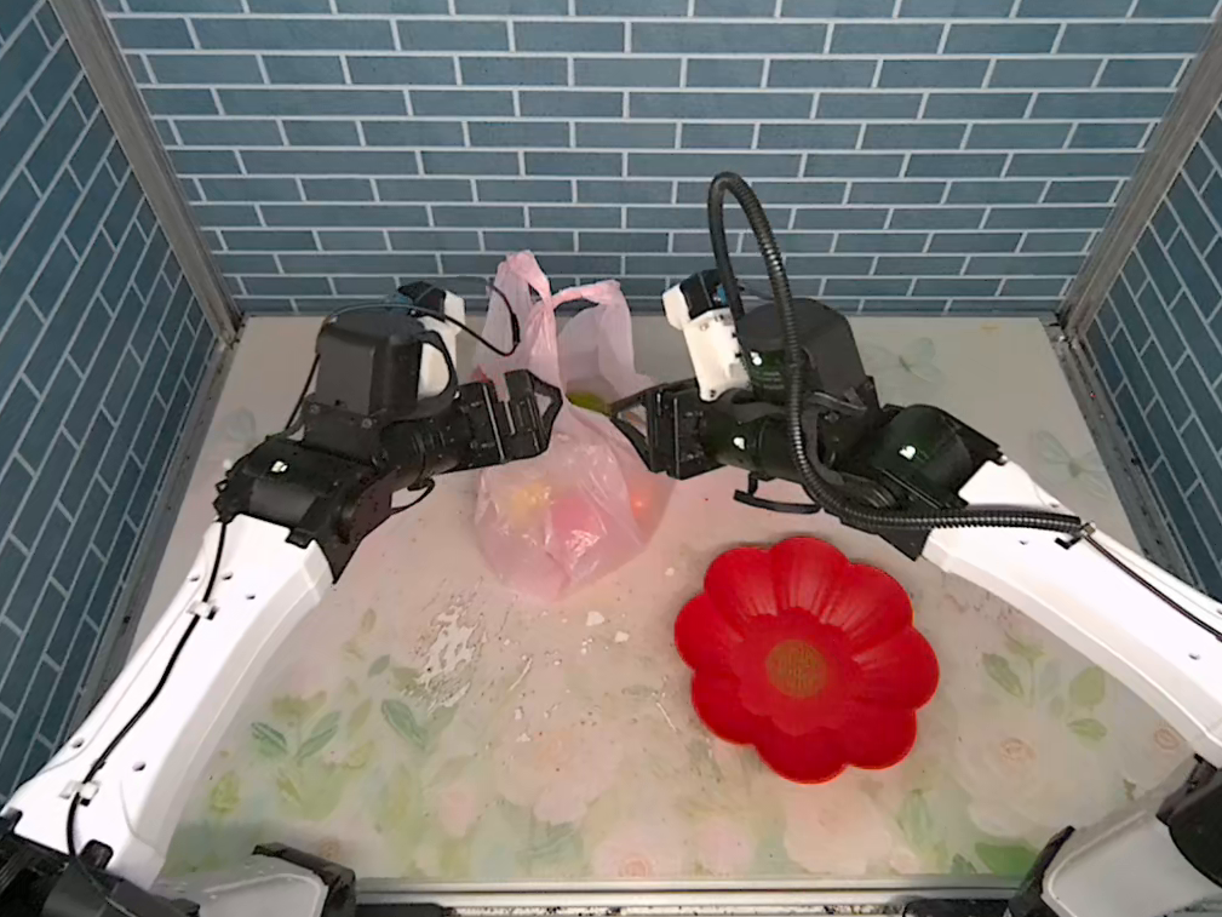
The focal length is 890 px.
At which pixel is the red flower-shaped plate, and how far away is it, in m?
(812, 659), 0.923 m
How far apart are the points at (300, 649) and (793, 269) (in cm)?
77.0
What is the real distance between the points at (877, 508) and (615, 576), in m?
0.510
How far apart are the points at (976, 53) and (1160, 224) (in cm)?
35.1
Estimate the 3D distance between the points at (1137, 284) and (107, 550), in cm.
128.6
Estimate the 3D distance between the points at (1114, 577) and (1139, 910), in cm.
27.8
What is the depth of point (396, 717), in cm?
88.0
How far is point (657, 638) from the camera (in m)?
0.943
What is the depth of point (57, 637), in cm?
90.0
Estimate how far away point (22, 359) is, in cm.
84.4
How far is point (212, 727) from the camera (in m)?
0.455
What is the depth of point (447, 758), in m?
0.857
